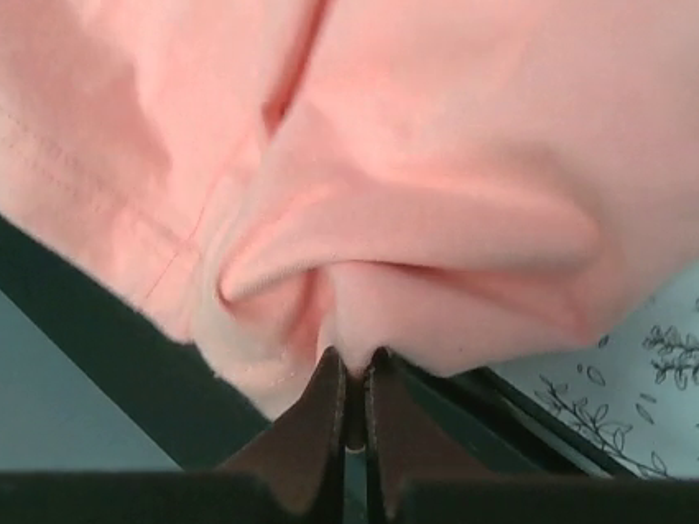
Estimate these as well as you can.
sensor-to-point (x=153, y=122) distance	196 mm
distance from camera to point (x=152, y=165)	194 mm
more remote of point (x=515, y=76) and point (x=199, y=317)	point (x=199, y=317)
